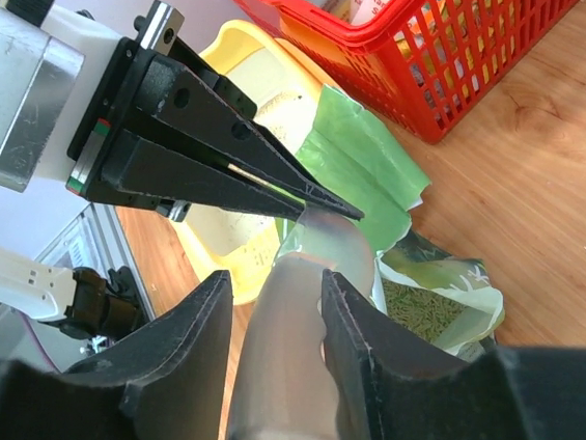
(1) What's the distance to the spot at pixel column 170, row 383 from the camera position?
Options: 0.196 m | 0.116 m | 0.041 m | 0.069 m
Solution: 0.069 m
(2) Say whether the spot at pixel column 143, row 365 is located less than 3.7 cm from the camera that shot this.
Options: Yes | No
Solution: No
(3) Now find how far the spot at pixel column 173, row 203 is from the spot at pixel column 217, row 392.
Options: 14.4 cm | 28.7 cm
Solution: 14.4 cm
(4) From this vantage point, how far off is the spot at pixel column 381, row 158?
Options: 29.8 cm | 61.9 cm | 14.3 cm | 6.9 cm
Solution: 29.8 cm
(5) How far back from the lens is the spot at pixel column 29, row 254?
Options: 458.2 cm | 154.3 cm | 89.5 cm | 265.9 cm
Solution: 89.5 cm
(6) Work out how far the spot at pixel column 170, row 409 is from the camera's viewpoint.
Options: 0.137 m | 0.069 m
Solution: 0.069 m
